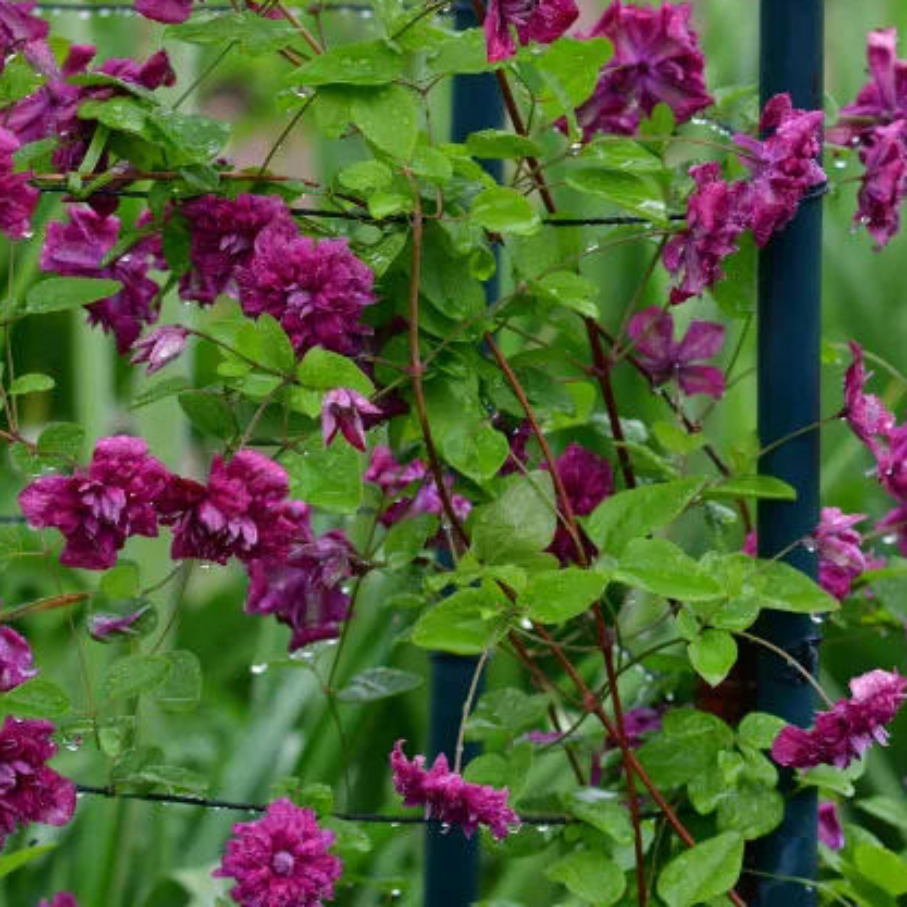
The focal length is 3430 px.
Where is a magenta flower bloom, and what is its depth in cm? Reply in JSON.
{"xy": [895, 131], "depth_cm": 102.0}
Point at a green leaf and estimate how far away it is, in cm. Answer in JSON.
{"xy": [640, 512], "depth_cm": 98.6}
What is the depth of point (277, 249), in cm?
95.4
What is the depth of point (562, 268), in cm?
100.9
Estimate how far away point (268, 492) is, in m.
0.926
